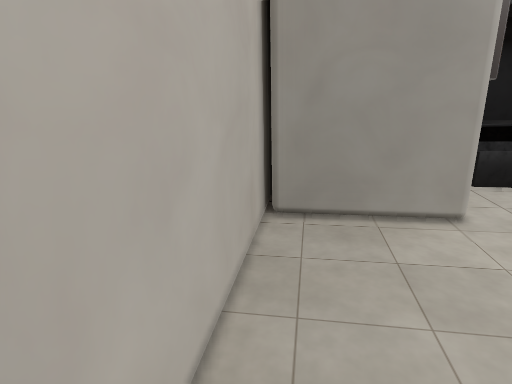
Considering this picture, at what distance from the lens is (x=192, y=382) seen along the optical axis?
2.032ft

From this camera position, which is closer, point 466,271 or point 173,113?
point 173,113

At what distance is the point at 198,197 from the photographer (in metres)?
0.637

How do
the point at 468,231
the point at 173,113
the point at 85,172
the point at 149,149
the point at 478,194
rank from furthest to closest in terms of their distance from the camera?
the point at 478,194 > the point at 468,231 > the point at 173,113 > the point at 149,149 > the point at 85,172

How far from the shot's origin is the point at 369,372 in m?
0.632

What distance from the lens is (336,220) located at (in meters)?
1.437

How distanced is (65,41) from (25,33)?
4.2 cm

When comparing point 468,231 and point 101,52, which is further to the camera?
point 468,231

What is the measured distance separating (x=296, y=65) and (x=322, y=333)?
1052 mm

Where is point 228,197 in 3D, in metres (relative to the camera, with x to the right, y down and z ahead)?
(-0.077, 0.015, 0.872)

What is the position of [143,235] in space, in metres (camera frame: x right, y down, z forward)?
(-0.154, 0.060, 0.428)

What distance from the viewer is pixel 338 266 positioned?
1.039 metres

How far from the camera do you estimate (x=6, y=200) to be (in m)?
0.233

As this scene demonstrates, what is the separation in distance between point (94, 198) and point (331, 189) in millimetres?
1236

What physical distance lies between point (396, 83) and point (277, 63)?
49.9cm

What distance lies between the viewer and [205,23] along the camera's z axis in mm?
653

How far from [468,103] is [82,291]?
1.470 metres

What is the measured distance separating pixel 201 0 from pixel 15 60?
48.7cm

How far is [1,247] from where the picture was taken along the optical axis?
9.07 inches

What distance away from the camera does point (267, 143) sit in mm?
1629

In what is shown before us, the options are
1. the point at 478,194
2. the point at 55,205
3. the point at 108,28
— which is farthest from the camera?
the point at 478,194

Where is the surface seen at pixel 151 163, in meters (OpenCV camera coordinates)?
(-0.149, -0.041, 0.445)

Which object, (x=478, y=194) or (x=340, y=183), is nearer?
(x=340, y=183)
